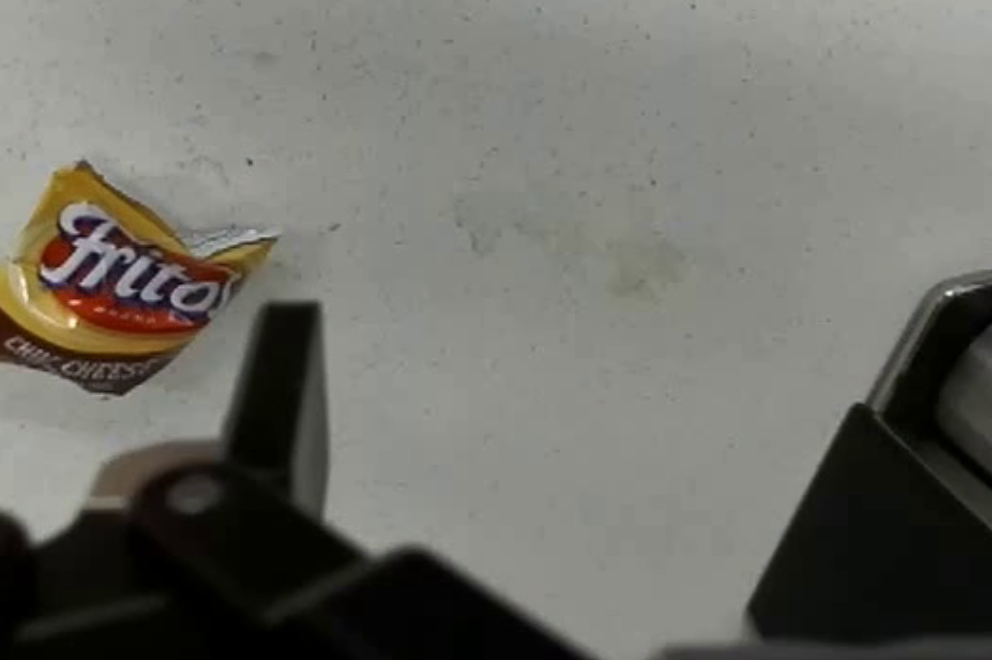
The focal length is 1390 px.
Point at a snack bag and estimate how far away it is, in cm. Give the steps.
Location: (107, 289)
Edges: (23, 234), (183, 346)
Size in the image = √((183 − 23)² + (346 − 234)²) = 195 px
Actual size ≈ 9.5 cm
Depth = focal length × actual size / size in the image = 1390 × 9.5 / 195 = 67.7 cm
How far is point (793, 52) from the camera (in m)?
0.688
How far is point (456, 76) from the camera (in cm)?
66.2
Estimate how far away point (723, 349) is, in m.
0.765
